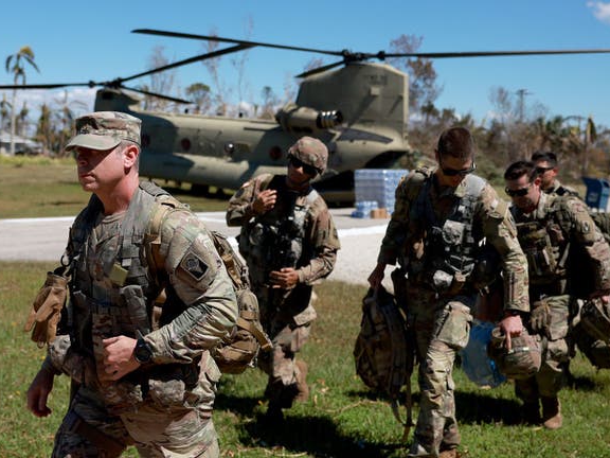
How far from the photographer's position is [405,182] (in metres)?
5.02

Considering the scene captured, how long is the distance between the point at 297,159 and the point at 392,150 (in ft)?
53.6

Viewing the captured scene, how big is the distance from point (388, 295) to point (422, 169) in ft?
2.88

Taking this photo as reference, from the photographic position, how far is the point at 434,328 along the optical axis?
4757mm

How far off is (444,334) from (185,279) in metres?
2.28

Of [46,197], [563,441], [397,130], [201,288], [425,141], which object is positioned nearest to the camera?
[201,288]

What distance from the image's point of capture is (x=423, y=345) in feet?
16.1

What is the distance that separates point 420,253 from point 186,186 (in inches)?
1144

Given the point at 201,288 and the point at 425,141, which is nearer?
the point at 201,288

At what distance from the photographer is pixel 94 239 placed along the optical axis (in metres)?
2.99

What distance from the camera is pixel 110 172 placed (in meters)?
2.90

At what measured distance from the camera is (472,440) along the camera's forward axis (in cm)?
551

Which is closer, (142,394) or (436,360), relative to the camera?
(142,394)

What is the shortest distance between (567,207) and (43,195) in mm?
24981

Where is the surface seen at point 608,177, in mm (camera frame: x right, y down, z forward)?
(21667, -3668, 55126)

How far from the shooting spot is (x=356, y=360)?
210 inches

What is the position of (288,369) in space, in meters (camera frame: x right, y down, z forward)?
(-0.12, 1.04, 5.72)

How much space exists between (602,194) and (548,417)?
15277 millimetres

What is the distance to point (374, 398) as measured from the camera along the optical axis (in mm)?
6448

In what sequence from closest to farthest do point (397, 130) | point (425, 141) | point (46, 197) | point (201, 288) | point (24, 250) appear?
point (201, 288) → point (24, 250) → point (397, 130) → point (46, 197) → point (425, 141)

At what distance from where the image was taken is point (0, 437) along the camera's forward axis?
17.4 feet

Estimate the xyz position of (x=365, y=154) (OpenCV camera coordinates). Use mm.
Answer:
(1680, -2060, 21310)

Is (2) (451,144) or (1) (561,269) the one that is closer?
(2) (451,144)
